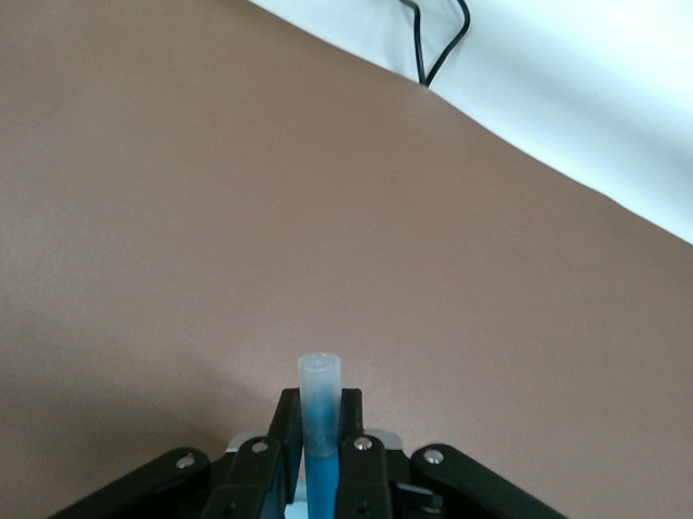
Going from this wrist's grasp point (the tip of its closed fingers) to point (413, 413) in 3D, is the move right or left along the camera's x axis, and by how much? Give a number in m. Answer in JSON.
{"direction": "right", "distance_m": 0.055}

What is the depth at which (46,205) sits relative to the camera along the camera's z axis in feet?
0.955

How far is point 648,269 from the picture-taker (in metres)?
0.380

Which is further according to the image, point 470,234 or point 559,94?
point 559,94

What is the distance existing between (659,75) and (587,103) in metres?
0.121

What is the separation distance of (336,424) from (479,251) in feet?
0.797

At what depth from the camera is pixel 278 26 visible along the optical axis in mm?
395

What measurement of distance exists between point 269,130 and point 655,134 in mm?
420

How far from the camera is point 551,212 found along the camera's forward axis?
38.1 centimetres

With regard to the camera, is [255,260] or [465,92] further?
[465,92]

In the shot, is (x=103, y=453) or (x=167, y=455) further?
(x=103, y=453)

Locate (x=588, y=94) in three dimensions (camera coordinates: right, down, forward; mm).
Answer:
(265, -184, 459)

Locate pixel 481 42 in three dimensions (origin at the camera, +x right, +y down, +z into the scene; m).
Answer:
(0.144, -0.238, 0.452)

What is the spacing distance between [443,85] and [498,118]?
65mm

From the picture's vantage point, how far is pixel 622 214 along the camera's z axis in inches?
15.63

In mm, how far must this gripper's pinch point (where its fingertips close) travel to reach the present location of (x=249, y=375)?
128

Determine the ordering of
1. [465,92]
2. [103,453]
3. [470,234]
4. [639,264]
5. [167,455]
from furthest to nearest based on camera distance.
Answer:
[465,92], [639,264], [470,234], [103,453], [167,455]

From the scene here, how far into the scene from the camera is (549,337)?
33.4 centimetres

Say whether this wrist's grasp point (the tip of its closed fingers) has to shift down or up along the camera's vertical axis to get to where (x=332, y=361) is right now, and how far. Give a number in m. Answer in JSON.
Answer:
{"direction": "up", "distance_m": 0.024}

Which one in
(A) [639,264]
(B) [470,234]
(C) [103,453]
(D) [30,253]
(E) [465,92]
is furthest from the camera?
(E) [465,92]

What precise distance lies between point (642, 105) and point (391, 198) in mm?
342

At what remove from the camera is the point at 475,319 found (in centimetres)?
32.7

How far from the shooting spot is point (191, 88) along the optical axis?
13.81 inches

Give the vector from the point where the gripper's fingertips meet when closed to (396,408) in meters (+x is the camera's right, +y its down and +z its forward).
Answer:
(0.044, 0.042, 0.126)

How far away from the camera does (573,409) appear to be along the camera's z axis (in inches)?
12.46

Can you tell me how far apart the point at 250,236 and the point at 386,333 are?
12.4cm

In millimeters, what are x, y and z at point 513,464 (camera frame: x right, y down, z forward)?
(116, 143, 292)
